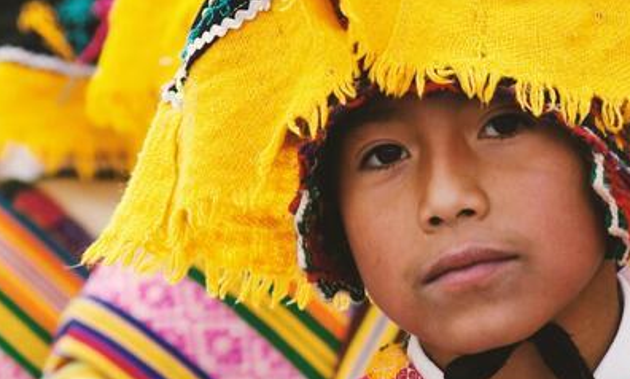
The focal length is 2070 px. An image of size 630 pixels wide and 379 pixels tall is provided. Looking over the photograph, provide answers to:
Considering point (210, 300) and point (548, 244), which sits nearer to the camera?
point (548, 244)

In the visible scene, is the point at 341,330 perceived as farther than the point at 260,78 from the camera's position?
Yes

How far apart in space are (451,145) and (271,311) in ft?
3.18

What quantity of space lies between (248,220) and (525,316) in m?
0.36

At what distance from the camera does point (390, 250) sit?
220 cm

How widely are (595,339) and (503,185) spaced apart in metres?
0.25

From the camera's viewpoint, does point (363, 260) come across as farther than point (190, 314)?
No

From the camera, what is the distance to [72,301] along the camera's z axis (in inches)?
133

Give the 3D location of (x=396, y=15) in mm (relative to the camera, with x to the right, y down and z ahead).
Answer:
(83, -177, 2102)

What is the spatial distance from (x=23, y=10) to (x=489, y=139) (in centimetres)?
128

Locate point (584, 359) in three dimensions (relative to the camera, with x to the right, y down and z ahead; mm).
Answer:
(299, 188, 2283)

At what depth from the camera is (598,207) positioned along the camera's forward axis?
221 cm

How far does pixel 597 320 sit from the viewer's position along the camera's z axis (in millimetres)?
2307

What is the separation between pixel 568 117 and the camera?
6.93 ft

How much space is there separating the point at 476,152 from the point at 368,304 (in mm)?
817

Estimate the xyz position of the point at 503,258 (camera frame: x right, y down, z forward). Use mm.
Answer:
(196, 72, 2148)

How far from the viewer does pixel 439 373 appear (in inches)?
91.7

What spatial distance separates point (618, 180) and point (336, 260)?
1.22ft

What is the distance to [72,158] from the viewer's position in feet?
11.1

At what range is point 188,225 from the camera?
226 cm

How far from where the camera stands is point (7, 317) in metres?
3.52
